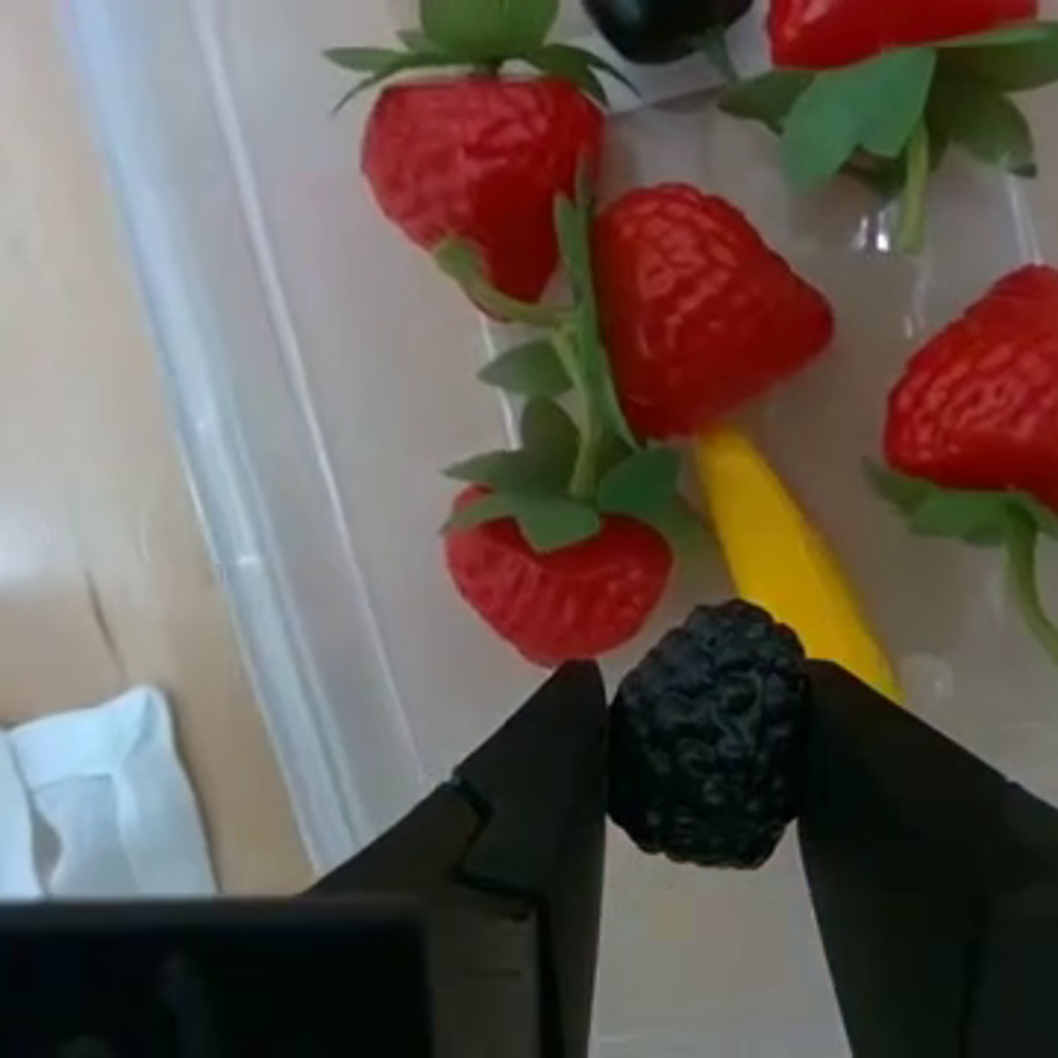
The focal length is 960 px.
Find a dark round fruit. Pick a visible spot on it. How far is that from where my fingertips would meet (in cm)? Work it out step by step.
Where the fingertips would meet: pixel (696, 705), depth: about 11.0 cm
Dark round fruit: pixel (706, 730), depth: about 9.6 cm
Forward = object depth - fingertip depth = 9.6 - 11.0 = -1.4 cm
Right of the fingertips: about 0.0 cm
Down from the fingertips: about 0.0 cm
Distance = sqrt(forward^2 + right^2 + down^2) = sqrt((-1.4)^2 + 0.0^2 + 0.0^2) = 1.4 cm
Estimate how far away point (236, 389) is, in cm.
19.0
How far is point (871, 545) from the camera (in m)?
0.17
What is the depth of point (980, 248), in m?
0.16
